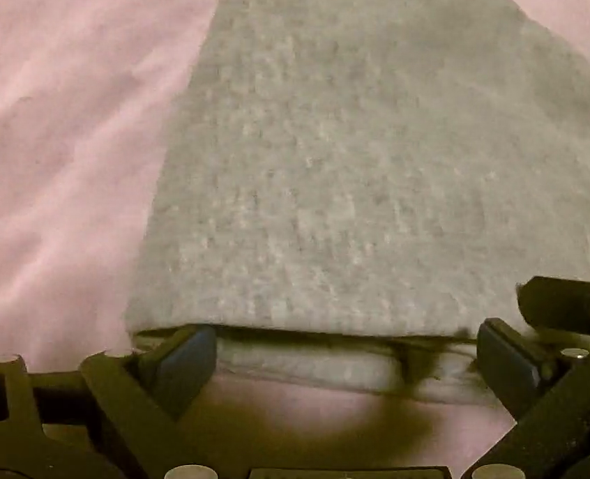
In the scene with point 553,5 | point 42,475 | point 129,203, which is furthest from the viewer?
point 553,5

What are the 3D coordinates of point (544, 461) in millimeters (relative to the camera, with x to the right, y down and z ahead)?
(35, 33, 64)

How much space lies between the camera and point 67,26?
0.219 m

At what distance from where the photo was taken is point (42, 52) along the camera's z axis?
0.208m

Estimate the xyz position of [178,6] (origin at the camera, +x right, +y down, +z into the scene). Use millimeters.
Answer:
(-62, -118, 246)

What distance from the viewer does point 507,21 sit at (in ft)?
0.886

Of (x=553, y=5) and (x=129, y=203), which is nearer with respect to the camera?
(x=129, y=203)

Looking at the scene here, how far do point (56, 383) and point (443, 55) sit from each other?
0.747 feet

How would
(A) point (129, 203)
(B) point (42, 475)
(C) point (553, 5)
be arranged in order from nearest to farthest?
1. (B) point (42, 475)
2. (A) point (129, 203)
3. (C) point (553, 5)

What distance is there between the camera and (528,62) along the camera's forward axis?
26.8cm

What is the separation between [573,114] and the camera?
269mm

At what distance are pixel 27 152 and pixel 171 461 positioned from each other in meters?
0.164

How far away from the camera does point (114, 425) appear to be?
7.8cm

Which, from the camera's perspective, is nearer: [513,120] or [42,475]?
[42,475]

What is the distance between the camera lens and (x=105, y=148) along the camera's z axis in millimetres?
206

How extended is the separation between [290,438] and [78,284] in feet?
0.303

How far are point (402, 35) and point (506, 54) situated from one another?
0.238 feet

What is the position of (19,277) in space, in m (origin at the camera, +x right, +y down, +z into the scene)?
(-0.100, 0.015, 0.172)

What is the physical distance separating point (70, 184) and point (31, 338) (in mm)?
66

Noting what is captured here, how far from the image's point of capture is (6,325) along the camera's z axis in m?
0.157

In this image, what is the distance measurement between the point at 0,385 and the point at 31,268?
0.327 ft

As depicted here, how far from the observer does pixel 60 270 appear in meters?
0.179
